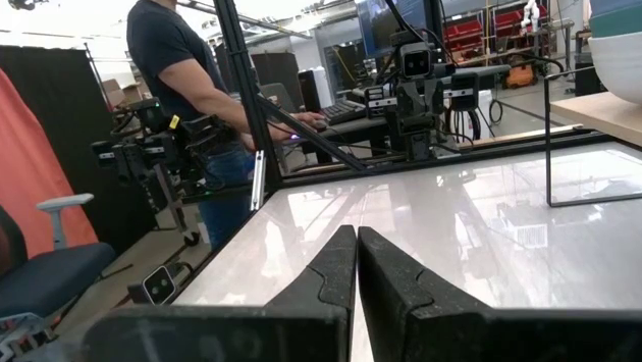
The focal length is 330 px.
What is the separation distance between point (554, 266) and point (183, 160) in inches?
37.65

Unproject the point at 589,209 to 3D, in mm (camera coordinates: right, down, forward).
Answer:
(399, 42, 478)

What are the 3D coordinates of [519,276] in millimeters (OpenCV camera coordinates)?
(229, 111, 373)

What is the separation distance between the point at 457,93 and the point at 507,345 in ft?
1.958

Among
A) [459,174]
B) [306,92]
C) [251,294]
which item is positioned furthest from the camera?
[306,92]

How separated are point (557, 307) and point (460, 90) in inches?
14.60

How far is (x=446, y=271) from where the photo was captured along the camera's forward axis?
42.1cm

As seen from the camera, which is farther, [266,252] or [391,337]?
[266,252]

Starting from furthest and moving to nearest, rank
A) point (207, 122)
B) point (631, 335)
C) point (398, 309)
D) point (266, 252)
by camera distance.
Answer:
point (207, 122), point (266, 252), point (398, 309), point (631, 335)

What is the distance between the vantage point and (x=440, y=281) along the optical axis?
0.067m

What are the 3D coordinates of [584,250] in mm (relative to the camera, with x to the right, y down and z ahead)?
(320, 84, 391)

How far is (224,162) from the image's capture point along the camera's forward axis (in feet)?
3.459

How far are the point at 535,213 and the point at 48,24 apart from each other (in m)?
4.736

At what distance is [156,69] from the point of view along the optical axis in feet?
3.147

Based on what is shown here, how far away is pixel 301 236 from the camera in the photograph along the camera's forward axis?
2.061ft

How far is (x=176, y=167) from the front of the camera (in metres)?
1.016

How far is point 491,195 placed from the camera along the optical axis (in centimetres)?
59.9

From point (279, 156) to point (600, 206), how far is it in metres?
0.738

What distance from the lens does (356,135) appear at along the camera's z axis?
54.51 inches

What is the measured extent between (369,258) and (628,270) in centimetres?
40.7

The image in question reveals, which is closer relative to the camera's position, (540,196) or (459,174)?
(540,196)

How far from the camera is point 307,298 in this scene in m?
0.062

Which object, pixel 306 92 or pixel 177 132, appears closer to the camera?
pixel 177 132
